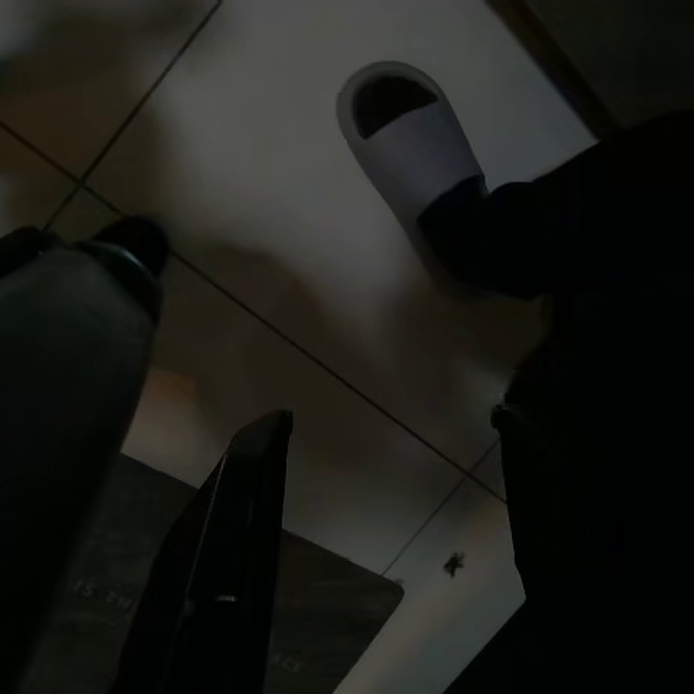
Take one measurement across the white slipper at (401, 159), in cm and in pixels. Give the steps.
True size ≈ 9.9 cm
Edge pixels: (370, 181), (459, 122)
Size in pixels = √((459 - 370)² + (181 - 122)²) = 107 px
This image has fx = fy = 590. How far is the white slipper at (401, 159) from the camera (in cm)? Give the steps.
Distance = focal length × true size / size in pixels = 590 × 9.9 / 107 = 54.6 cm
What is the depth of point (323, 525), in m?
0.70
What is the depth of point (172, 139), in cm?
53.0
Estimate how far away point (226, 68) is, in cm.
52.6
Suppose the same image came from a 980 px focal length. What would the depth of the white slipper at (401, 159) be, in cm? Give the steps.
Distance = focal length × true size / size in pixels = 980 × 9.9 / 107 = 90.7 cm
